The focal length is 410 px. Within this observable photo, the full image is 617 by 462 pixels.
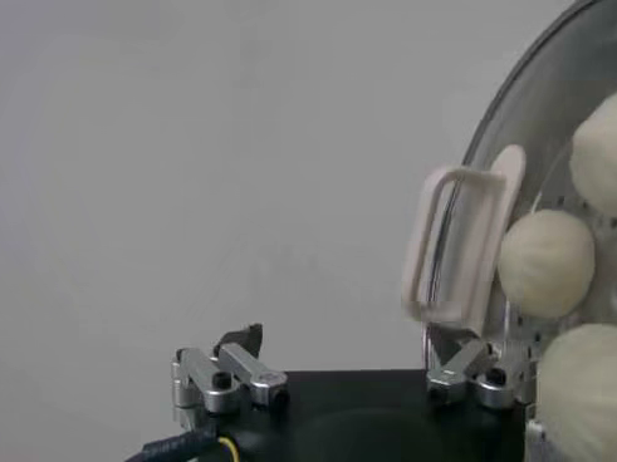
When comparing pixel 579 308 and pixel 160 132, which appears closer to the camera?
pixel 579 308

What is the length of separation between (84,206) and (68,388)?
260 millimetres

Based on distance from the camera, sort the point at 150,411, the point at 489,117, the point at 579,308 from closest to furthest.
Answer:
the point at 579,308 → the point at 489,117 → the point at 150,411

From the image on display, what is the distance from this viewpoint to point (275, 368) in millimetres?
584

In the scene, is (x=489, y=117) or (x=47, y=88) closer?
(x=489, y=117)

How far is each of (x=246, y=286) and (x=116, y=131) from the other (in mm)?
273

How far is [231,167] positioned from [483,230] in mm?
351

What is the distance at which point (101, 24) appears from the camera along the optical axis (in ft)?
1.813

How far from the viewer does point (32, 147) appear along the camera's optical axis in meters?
0.568

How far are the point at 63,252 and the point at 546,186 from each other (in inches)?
23.16

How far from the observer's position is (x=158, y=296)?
1.898 ft

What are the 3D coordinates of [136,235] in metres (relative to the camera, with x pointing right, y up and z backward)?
(-0.235, -0.006, -0.573)

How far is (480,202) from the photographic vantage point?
325mm

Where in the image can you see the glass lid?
(519, 93)

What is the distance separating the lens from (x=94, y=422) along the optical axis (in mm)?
595

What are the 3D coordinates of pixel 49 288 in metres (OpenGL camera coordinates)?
(-0.358, -0.079, -0.581)

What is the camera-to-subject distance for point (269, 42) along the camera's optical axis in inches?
21.50

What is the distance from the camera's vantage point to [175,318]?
1.905ft
